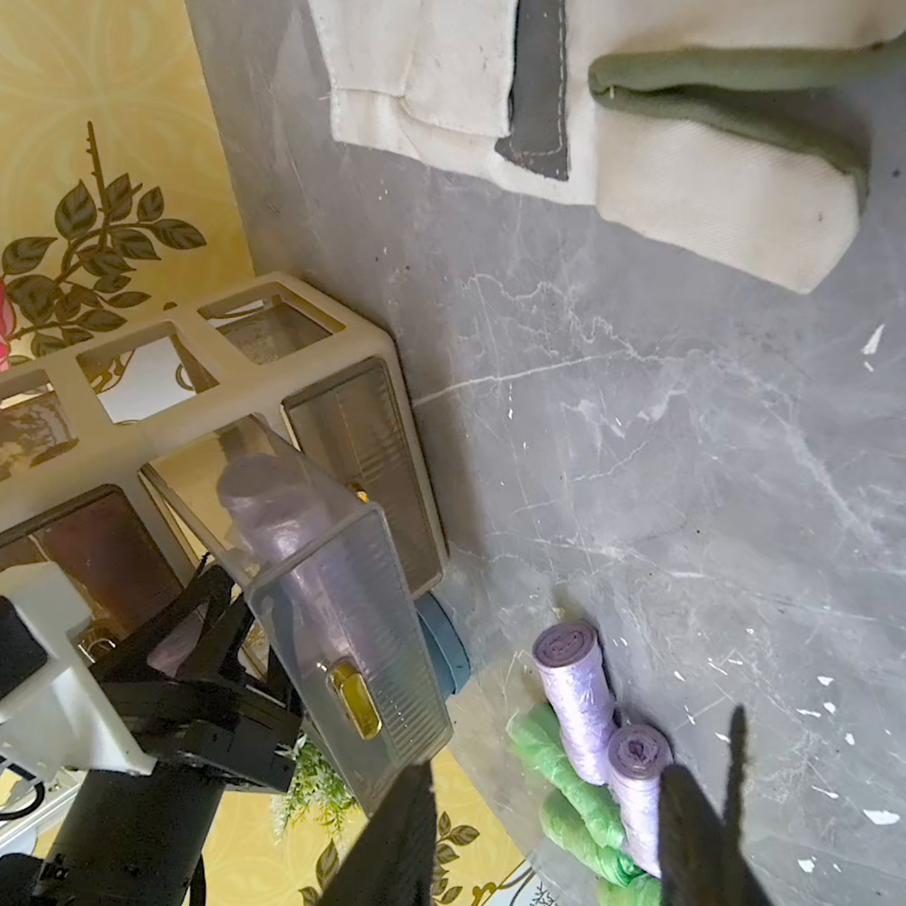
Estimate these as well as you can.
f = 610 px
[INFO] the unwound green roll near <533, 728> distance from fingertips (millimetres): 377
